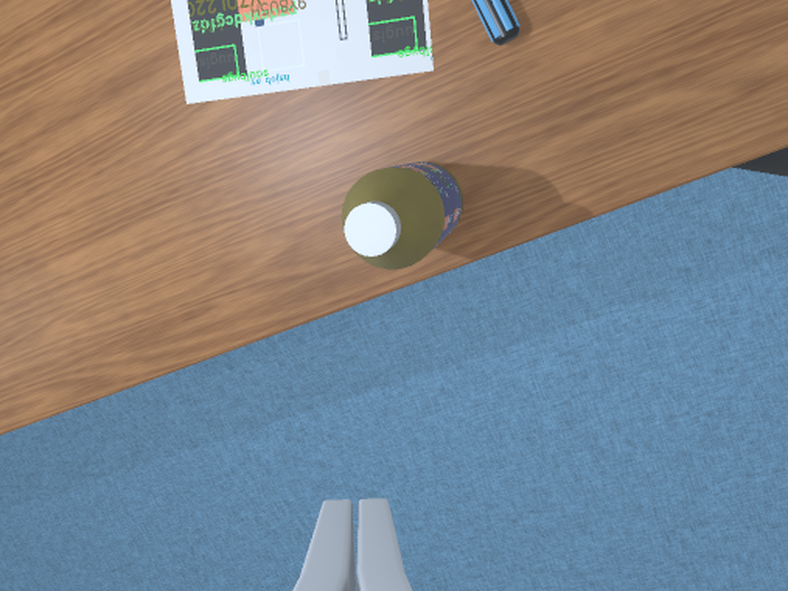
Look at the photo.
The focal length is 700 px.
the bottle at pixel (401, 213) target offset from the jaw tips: 2.1 cm right, then 2.7 cm up, then 29.5 cm forward
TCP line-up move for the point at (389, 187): 1.4 cm right, then 4.2 cm up
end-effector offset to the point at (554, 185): 14.2 cm right, then 3.5 cm up, then 41.9 cm forward
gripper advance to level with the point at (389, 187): 30.9 cm
